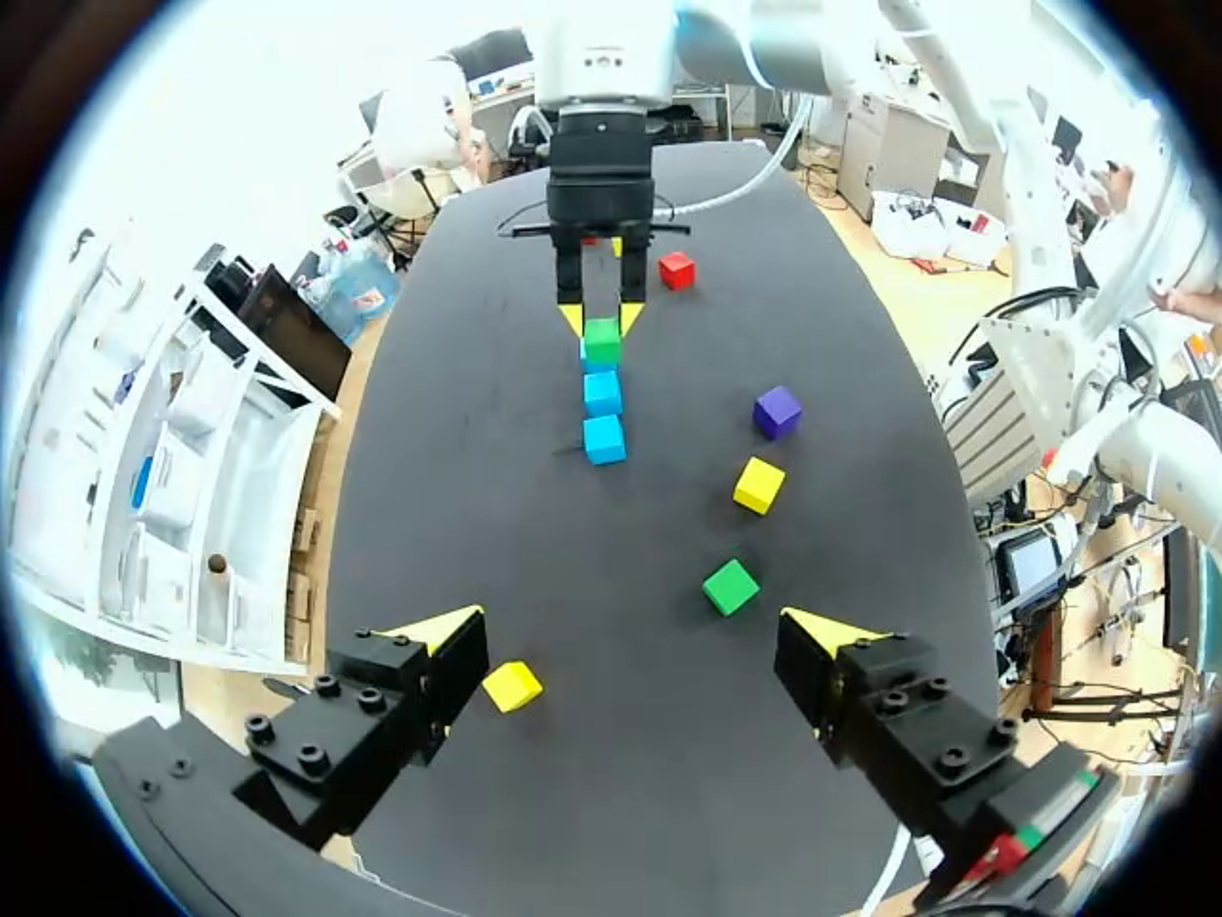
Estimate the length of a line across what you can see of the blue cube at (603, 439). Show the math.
Real span ≈ 4.1 cm
Opposite edges: (599, 417), (609, 464)
Span in pixels = sqrt((609 - 599)^2 + (464 - 417)^2) = 48 px
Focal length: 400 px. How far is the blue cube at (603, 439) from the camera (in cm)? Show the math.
Depth = focal length * real span / span in pixels = 400 * 4.1 / 48 = 34.2 cm
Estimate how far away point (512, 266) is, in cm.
51.2
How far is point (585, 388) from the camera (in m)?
0.36
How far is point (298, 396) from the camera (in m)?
1.43
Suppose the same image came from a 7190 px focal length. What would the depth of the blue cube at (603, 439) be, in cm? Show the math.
Depth = focal length * real span / span in pixels = 7190 * 4.1 / 48 = 614.1 cm
